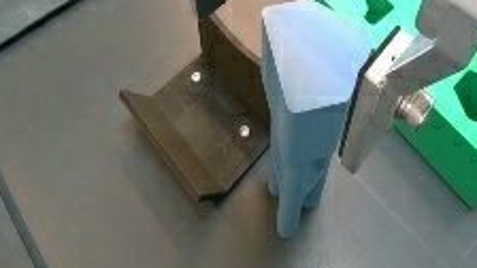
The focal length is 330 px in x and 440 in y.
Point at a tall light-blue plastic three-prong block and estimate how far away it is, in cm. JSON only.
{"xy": [314, 56], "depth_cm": 18.4}
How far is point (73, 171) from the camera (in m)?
0.320
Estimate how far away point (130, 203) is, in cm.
30.7
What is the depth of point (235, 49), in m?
0.321
